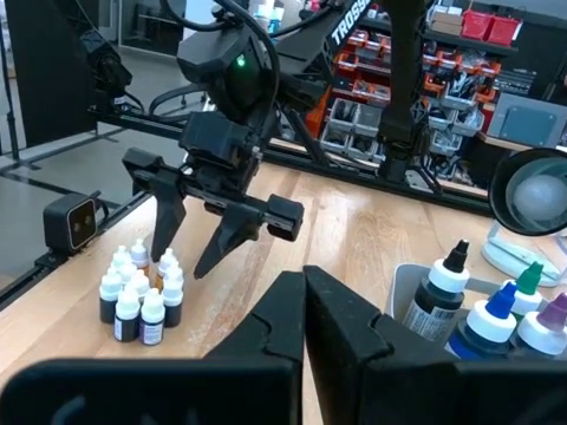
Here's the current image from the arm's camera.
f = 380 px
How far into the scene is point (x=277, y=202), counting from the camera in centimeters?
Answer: ~34.7 cm
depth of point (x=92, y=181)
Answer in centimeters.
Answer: ~230.7 cm
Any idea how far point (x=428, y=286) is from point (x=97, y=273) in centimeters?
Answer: ~30.0 cm
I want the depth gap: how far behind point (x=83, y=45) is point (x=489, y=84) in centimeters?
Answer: ~135.2 cm
